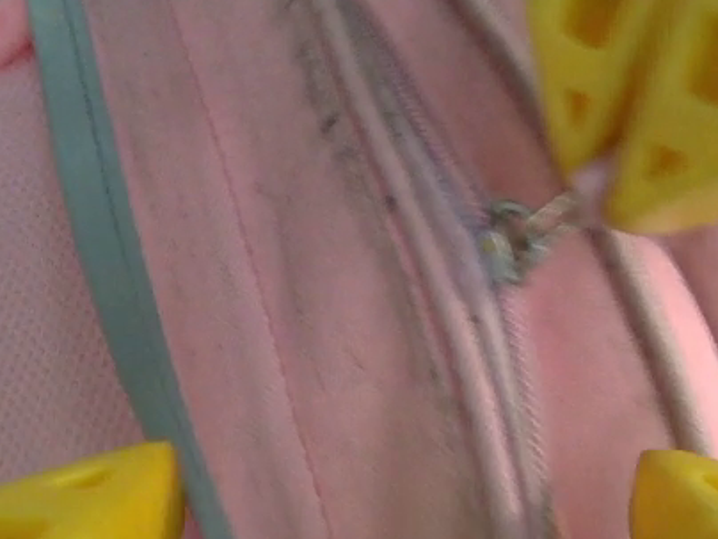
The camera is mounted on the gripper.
- the pink fabric at pixel (308, 22) forward distance from tips along the gripper's axis: 7.0 cm
- the pink fabric at pixel (308, 22) lateral position vs fingertips: left by 2.2 cm
